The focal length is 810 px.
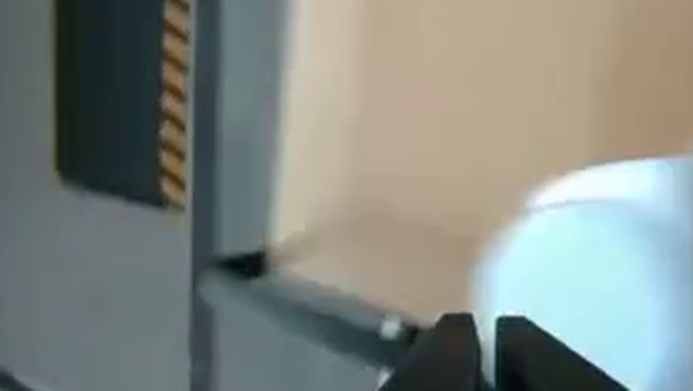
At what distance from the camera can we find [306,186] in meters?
0.29

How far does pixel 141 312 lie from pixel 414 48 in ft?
5.87

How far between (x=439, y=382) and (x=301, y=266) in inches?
8.51

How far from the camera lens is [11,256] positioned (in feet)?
7.47

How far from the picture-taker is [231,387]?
5.788 ft

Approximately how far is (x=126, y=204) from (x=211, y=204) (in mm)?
295

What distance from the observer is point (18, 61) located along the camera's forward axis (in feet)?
7.00

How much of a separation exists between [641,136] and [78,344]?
2.10 m

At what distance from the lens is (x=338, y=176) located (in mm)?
281

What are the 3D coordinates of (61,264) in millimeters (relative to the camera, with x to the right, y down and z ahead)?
(-725, 177, 2134)

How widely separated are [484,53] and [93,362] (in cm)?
202.7

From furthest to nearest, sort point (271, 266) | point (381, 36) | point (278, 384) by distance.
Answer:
point (278, 384) → point (271, 266) → point (381, 36)

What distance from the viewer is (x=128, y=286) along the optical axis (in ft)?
6.43

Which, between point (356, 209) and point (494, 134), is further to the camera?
point (356, 209)

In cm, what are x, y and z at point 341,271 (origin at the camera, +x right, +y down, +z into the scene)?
(-0.1, 2.7, 28.5)

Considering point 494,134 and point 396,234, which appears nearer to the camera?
point 494,134

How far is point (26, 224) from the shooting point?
221.0cm

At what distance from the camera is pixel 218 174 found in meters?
1.71

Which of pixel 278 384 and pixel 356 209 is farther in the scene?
pixel 278 384

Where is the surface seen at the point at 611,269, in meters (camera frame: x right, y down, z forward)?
(0.048, 0.013, 0.143)

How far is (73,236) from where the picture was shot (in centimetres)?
207.7

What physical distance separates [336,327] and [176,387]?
1733mm

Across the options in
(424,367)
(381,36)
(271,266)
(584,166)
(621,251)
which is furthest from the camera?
(271,266)
